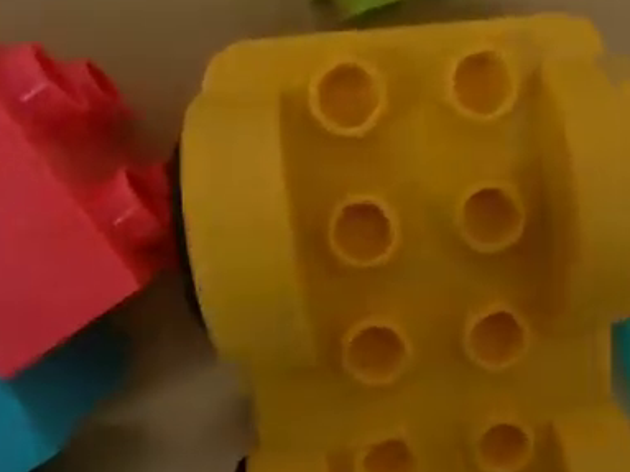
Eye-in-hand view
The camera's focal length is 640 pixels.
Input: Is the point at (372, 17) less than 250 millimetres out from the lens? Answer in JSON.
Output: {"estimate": true}
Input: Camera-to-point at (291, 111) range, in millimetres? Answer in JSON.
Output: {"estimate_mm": 80}
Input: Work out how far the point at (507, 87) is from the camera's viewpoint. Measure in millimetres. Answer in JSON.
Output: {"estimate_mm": 76}
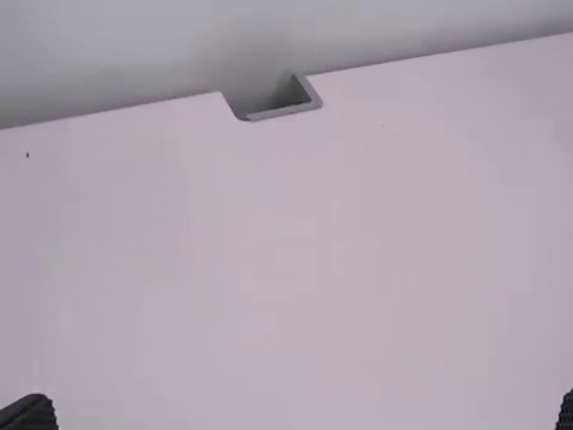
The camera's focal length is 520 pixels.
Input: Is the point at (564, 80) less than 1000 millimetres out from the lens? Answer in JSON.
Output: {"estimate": true}
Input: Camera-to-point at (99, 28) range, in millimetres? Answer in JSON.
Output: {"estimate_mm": 299}
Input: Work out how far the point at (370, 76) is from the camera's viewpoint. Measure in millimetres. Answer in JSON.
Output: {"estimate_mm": 402}
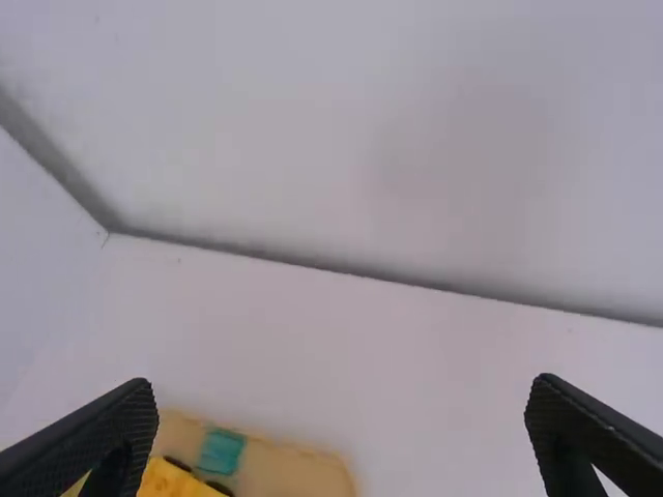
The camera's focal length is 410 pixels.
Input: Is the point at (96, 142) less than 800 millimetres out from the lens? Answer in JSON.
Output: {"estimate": true}
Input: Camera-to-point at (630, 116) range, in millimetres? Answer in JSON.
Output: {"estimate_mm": 264}
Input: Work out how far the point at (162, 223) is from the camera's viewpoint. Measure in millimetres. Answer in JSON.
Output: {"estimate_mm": 546}
